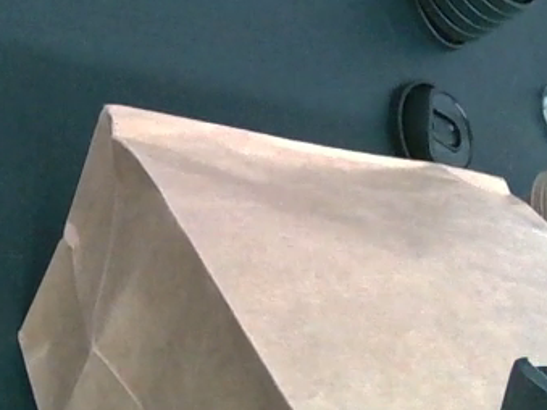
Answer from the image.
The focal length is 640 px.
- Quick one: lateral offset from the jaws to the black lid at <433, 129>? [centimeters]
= 15.6 to the right
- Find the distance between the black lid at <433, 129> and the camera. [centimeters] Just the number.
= 46.1
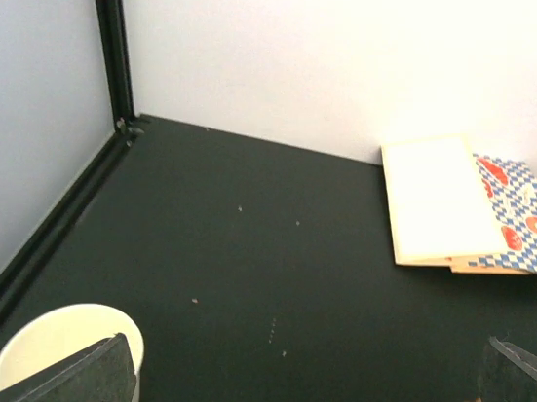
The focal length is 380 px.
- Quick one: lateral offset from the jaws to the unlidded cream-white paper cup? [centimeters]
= 18.1 to the left
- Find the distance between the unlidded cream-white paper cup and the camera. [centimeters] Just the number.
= 28.8
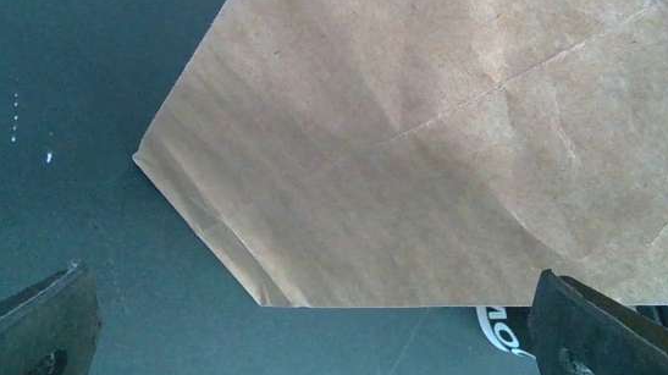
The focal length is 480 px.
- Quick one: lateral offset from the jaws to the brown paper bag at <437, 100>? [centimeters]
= 3.0 to the right
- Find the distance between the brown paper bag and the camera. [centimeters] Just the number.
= 11.8
